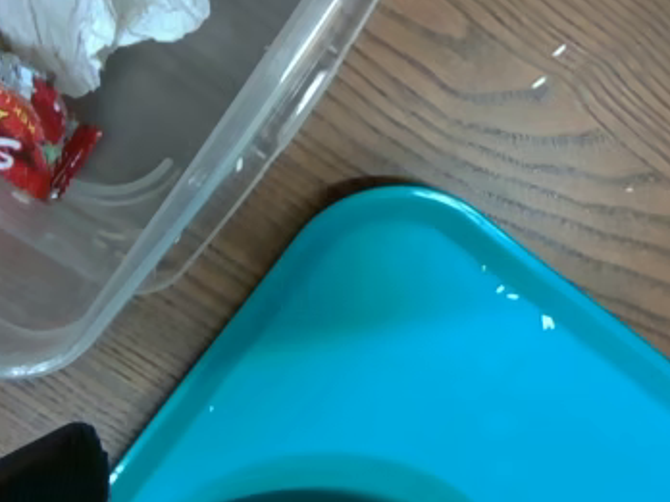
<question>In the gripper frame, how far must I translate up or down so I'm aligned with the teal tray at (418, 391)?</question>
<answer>down: 9.9 centimeters</answer>
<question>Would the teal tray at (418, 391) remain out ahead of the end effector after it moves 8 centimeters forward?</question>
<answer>yes</answer>
